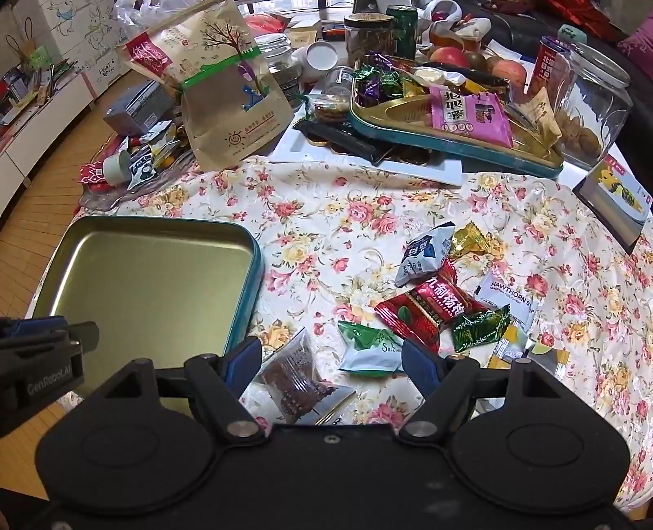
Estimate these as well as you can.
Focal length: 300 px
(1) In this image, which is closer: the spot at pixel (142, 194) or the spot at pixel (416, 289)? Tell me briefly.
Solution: It's the spot at pixel (416, 289).
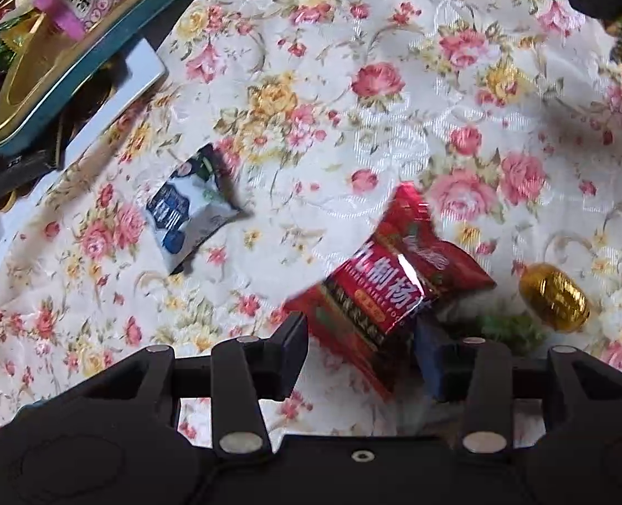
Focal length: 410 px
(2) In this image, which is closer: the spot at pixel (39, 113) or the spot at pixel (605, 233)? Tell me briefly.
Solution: It's the spot at pixel (605, 233).
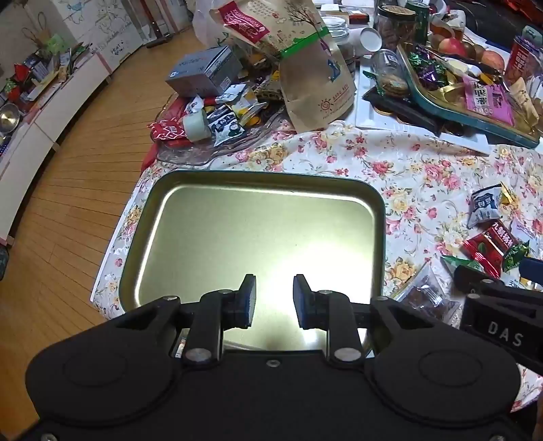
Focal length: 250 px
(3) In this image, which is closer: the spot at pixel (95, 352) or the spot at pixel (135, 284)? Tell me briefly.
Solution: It's the spot at pixel (95, 352).
